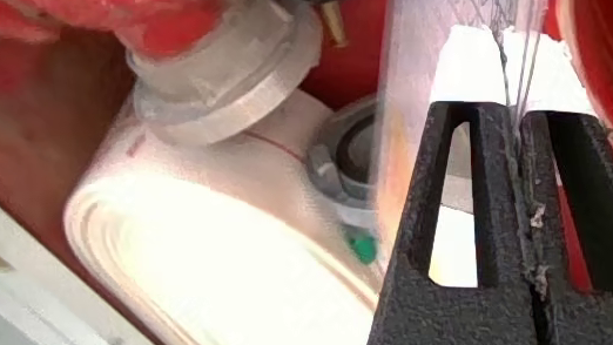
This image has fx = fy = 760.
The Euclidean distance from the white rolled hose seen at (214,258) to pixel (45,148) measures 12.8 centimetres.
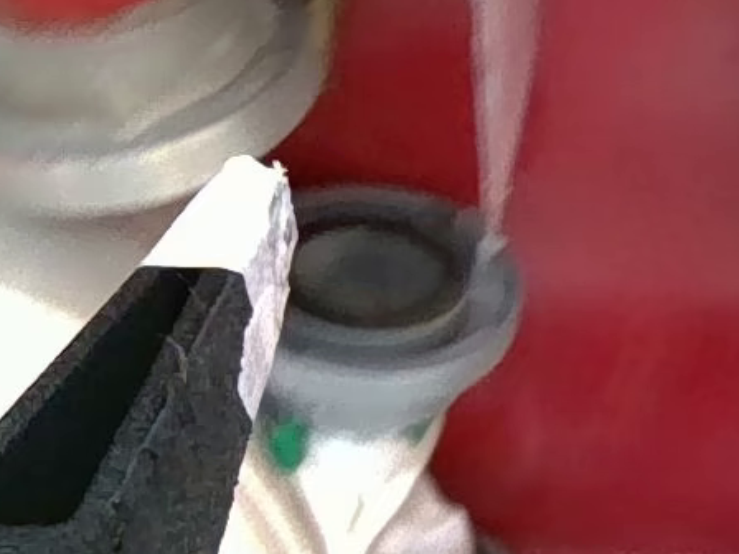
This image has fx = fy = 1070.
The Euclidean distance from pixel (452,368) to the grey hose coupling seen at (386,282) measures 4.3 centimetres.
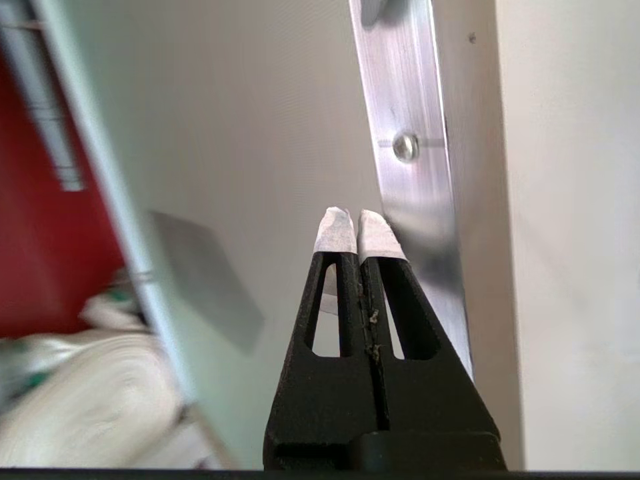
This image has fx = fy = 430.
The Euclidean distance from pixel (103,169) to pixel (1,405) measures 32.5 centimetres.
